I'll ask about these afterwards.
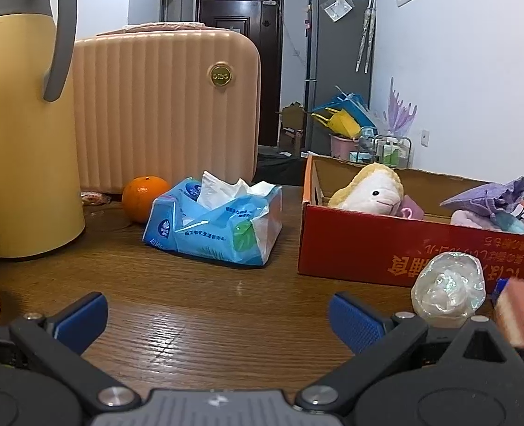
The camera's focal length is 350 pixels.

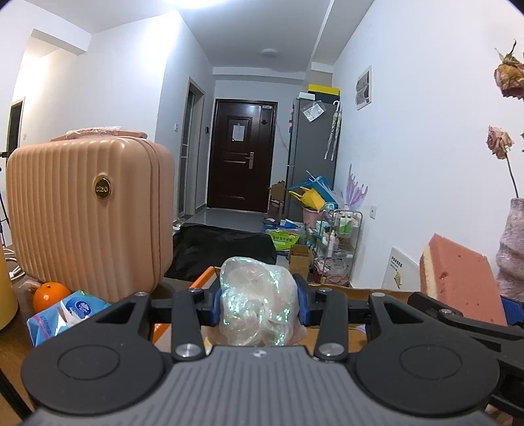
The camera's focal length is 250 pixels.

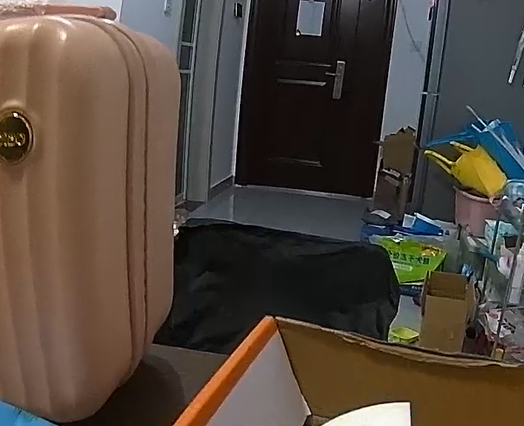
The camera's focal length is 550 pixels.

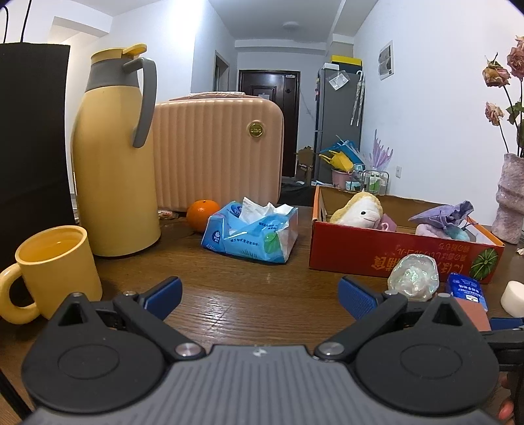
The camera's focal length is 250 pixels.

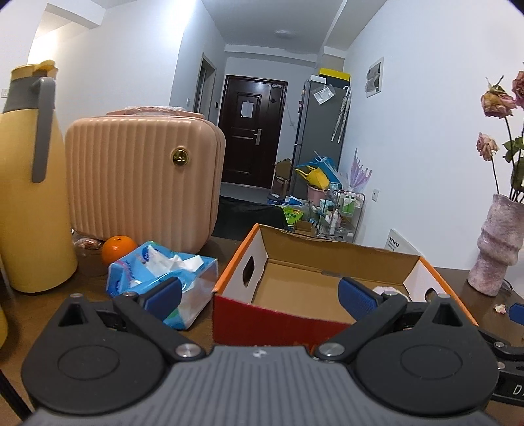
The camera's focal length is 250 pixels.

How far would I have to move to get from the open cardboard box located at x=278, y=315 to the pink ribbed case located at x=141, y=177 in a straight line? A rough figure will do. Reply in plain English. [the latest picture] My estimate is 29 cm.
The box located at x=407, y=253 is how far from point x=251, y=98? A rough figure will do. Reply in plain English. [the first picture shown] Best guess: 26 cm.
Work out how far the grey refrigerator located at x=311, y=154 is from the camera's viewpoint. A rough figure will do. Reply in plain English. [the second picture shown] About 271 cm.
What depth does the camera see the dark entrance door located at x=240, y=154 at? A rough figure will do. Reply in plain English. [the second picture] Maybe 439 cm.
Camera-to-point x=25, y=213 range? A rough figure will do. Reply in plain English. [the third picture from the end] I'd say 26 cm.
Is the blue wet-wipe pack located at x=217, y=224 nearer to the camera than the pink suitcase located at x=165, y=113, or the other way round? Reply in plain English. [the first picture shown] The blue wet-wipe pack is closer.
